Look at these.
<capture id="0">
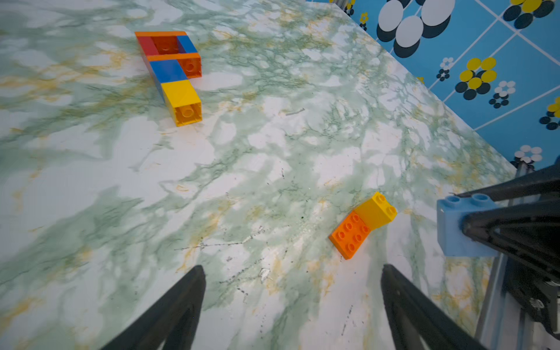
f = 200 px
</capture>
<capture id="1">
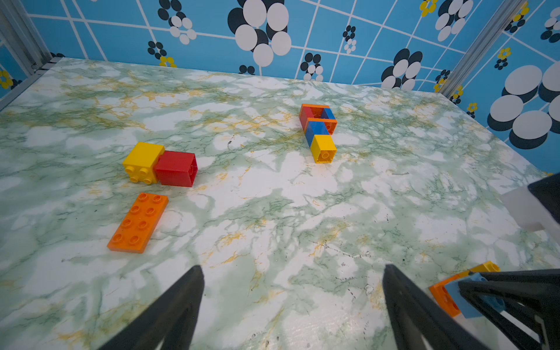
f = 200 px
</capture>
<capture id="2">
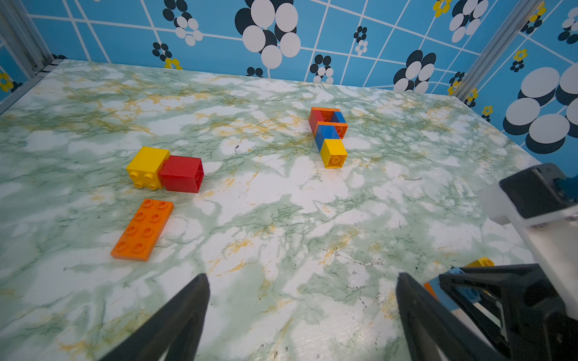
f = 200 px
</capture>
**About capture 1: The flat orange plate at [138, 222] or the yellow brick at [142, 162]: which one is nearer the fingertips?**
the flat orange plate

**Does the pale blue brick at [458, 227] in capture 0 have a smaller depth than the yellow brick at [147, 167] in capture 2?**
yes

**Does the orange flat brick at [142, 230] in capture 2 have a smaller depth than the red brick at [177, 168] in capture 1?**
yes

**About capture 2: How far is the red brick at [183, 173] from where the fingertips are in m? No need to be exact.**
roughly 0.22 m

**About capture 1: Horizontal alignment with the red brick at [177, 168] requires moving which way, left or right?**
left

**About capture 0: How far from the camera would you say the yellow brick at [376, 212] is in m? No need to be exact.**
roughly 0.23 m

